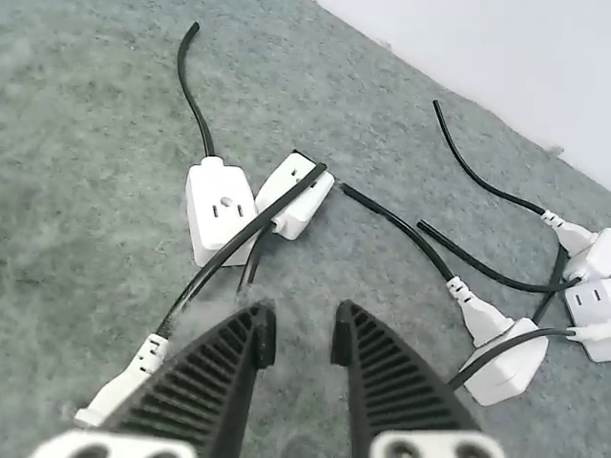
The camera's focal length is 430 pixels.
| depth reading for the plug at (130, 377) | 16.2cm |
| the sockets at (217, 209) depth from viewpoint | 20.2cm |
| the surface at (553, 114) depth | 39.9cm |
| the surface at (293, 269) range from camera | 22.6cm |
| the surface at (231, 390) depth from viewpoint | 9.2cm |
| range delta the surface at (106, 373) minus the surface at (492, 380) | -4.9cm |
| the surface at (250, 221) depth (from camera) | 19.7cm |
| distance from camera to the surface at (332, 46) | 36.3cm |
